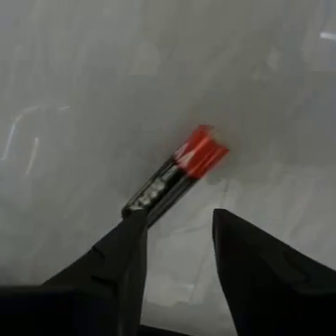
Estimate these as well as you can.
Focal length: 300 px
To aim at the single loose battery at (174, 176), where should the TCP go, across and up or down? (Unit: millimeters)
1 mm left; 15 mm up.

Forward gap along the gripper's axis between gripper tips and the single loose battery at (174, 176)? (Unit: millimeters)
Approx. 8 mm.

